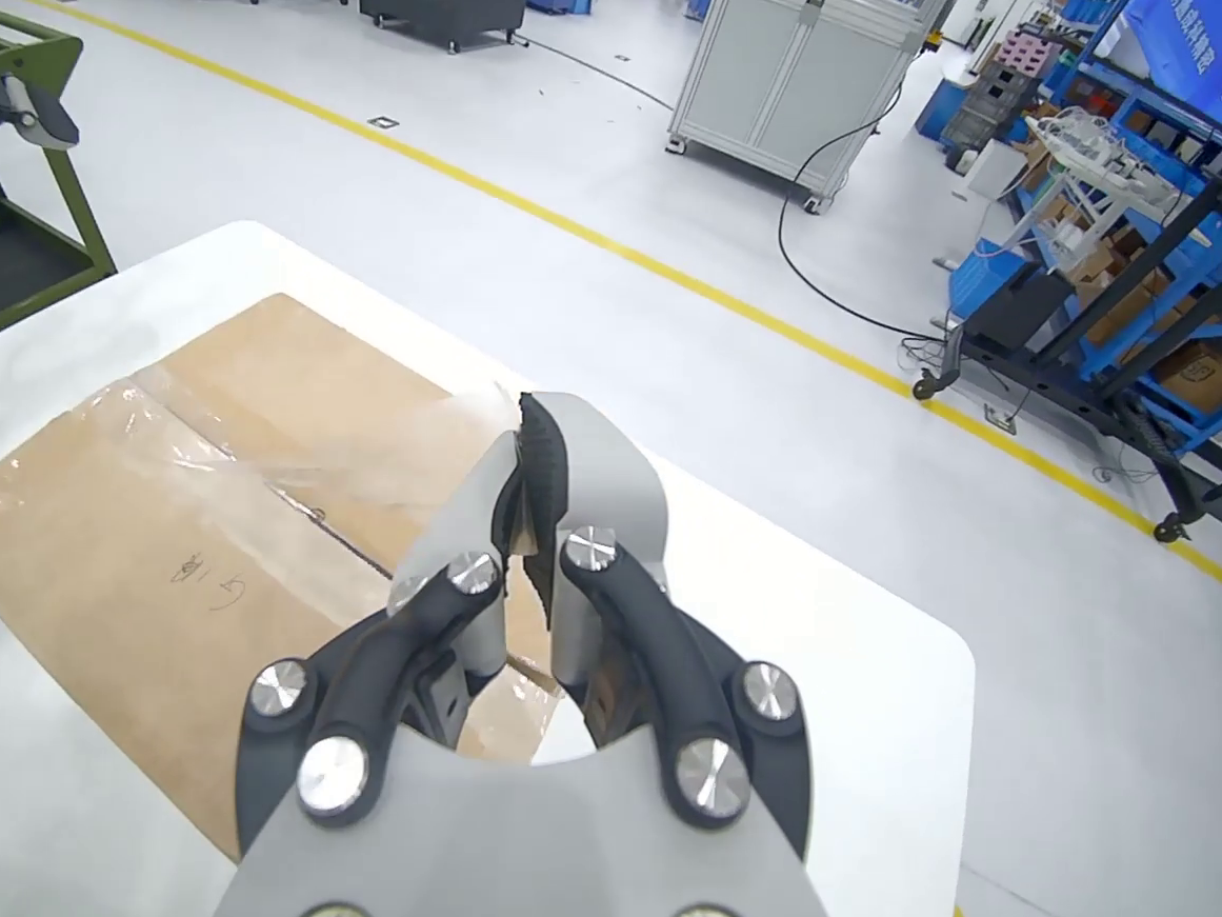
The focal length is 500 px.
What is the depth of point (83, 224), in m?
0.699
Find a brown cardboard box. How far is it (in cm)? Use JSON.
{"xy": [156, 544], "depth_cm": 24.5}
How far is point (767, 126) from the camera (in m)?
2.575
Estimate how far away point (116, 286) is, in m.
0.546
